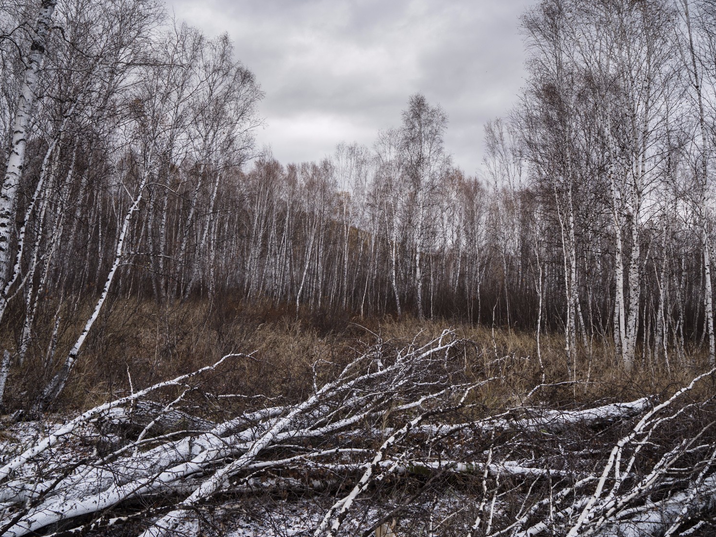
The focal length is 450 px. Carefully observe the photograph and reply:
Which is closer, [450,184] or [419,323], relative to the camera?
[419,323]

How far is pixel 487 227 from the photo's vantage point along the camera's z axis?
25.4m

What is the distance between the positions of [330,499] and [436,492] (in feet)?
2.53

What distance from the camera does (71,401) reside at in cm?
522

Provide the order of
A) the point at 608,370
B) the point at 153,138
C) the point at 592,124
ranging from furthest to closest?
the point at 592,124
the point at 608,370
the point at 153,138

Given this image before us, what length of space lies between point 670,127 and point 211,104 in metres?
12.1

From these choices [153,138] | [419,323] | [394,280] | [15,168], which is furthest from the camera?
[394,280]

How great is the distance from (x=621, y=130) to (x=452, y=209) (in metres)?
16.1

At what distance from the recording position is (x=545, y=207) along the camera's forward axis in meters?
11.9

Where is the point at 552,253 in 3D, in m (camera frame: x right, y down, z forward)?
(7.11, -0.56, 16.18)

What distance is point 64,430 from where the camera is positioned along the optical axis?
290cm

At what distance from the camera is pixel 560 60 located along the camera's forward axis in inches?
374

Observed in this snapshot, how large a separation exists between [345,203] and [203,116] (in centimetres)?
1331

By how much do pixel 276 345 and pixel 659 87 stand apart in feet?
30.2

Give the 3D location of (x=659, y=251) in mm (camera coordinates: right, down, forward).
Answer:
(8612, -502, 12538)

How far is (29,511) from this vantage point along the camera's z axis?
2444 mm

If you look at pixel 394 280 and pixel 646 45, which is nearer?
pixel 646 45

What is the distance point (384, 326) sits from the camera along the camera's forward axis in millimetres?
12484

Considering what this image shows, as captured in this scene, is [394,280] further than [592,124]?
Yes

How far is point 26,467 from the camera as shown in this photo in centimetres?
352

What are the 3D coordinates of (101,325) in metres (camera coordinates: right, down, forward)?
(-4.15, 0.91, 7.60)

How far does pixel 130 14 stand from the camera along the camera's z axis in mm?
7617

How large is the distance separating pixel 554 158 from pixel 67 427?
30.7 feet
